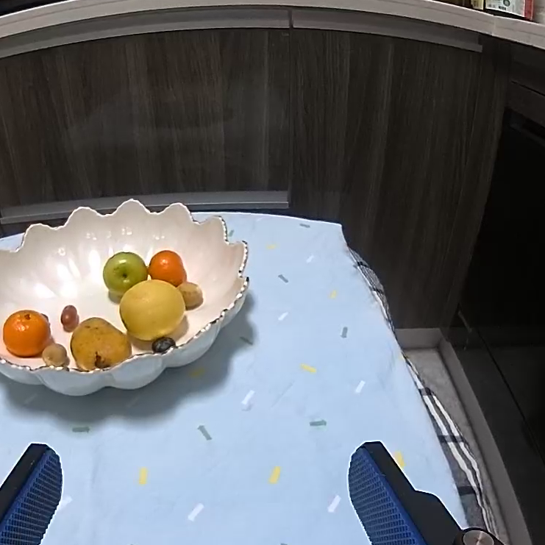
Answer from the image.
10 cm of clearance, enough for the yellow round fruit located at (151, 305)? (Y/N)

Y

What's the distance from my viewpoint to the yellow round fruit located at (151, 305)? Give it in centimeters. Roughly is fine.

Somewhere near 41 cm.

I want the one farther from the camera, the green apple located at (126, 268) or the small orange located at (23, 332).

The green apple is farther.

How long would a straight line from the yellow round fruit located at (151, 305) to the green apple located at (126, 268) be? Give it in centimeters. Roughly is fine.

~8 cm

